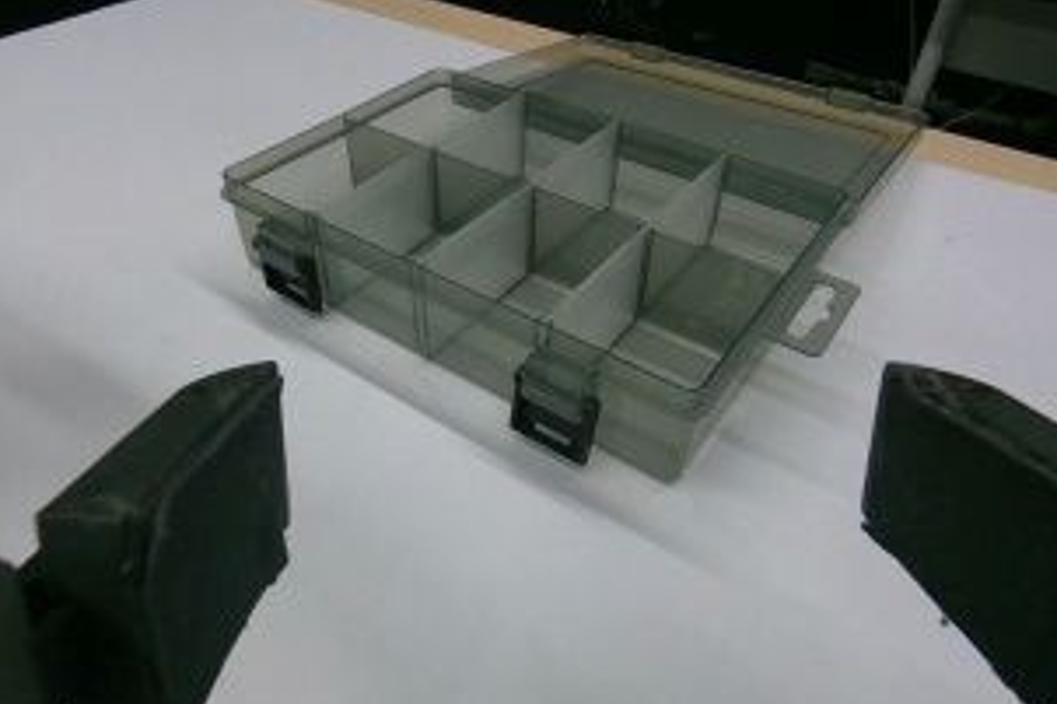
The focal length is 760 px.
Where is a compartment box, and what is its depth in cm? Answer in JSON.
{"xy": [565, 211], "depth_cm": 27.6}
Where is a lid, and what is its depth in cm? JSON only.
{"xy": [824, 134], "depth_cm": 39.3}
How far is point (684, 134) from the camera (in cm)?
39.7
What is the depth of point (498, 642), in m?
0.19
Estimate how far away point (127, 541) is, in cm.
6.1
